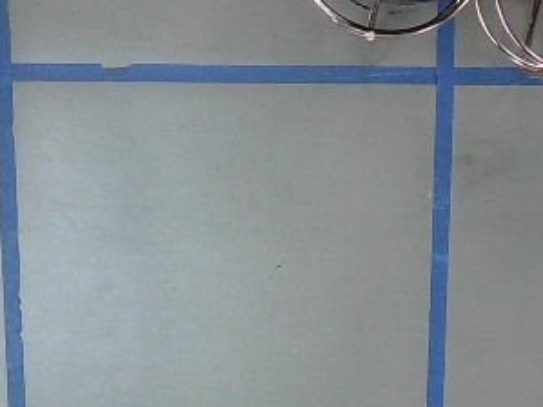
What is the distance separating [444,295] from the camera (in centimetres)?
47.7

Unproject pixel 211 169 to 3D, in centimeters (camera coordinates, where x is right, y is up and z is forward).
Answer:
(-3.3, 1.9, 47.9)

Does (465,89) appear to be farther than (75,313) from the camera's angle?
No

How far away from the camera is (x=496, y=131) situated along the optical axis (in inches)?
18.03

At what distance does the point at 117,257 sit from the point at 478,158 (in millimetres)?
212

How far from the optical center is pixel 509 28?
436mm

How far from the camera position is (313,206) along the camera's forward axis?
18.76 inches

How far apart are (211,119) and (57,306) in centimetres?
14.1

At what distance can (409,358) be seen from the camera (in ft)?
1.595

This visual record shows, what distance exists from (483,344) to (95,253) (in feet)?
0.751

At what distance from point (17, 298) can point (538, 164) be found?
1.006 ft

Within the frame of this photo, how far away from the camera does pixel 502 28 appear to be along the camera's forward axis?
0.448 meters

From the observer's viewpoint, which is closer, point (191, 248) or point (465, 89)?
point (465, 89)

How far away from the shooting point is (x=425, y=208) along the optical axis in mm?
470

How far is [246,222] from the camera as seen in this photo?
0.482 m

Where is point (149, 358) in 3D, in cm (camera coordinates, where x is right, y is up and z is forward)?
(-6.9, -9.0, 50.2)

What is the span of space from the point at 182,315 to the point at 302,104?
14.0 centimetres

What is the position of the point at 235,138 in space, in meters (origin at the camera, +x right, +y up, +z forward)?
(-0.020, 0.036, 0.474)

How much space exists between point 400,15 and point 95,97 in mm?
174

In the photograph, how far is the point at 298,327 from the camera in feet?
1.607

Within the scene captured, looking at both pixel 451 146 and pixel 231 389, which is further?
pixel 231 389
